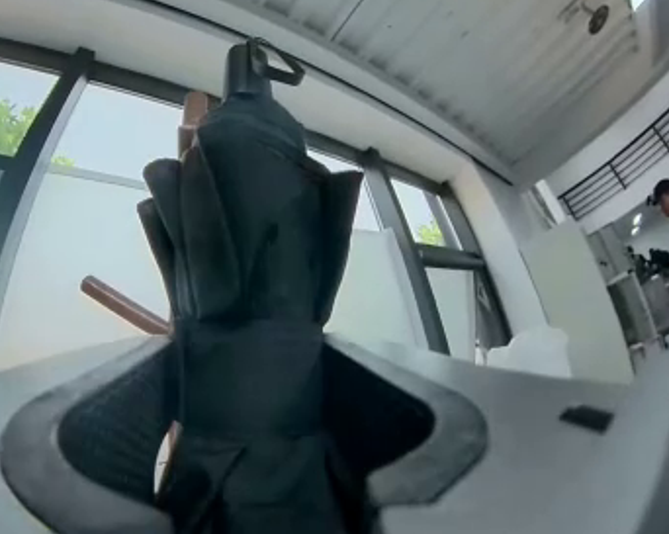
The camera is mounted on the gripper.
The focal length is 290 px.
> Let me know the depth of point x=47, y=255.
From the lens, point x=47, y=255 is about 570 millimeters away.
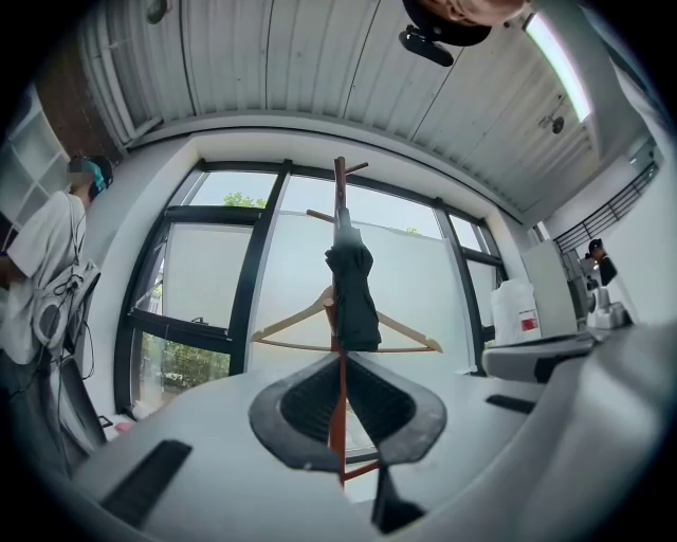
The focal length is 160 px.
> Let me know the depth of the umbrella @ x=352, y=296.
From the lens, the umbrella @ x=352, y=296 is about 255 millimeters away.
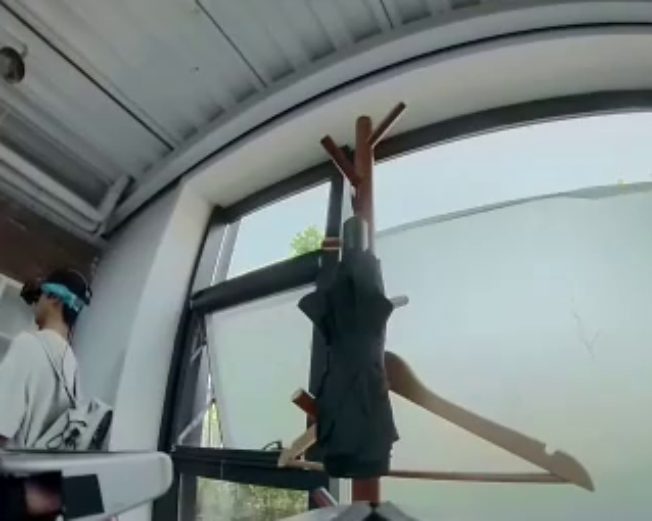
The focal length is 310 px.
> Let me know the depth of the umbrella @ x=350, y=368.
From the lens, the umbrella @ x=350, y=368 is about 270 millimeters away.
